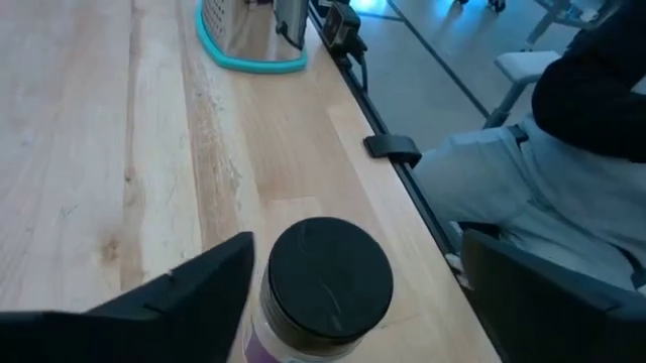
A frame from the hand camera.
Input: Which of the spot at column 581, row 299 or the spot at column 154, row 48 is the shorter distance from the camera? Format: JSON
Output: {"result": "spot at column 581, row 299"}
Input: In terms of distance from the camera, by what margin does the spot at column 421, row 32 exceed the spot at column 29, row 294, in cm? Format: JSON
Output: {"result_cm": 245.9}
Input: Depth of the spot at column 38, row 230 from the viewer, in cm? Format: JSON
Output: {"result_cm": 19.7}
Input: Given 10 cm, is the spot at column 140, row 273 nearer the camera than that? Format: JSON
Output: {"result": false}
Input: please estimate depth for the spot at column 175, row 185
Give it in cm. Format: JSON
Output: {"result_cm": 24.5}
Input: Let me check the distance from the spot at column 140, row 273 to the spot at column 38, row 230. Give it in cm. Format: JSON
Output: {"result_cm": 6.7}
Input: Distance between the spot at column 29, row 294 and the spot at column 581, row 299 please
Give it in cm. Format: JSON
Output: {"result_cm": 24.1}
